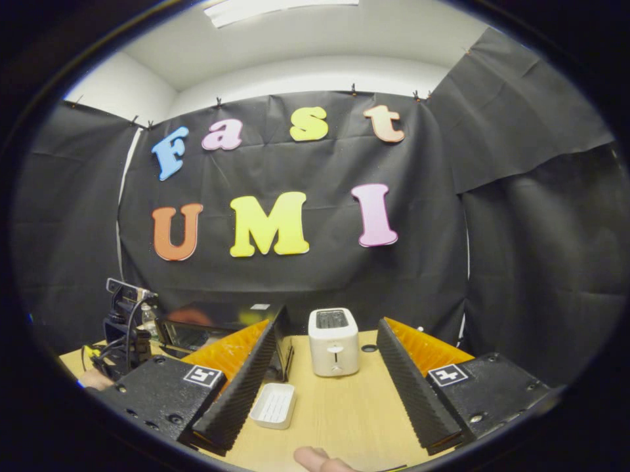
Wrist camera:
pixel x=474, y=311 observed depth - 714 mm
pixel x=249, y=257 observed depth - 887 mm
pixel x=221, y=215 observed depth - 899 mm
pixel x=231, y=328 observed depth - 403 mm
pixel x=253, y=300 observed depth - 857 mm
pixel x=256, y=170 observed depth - 931 mm
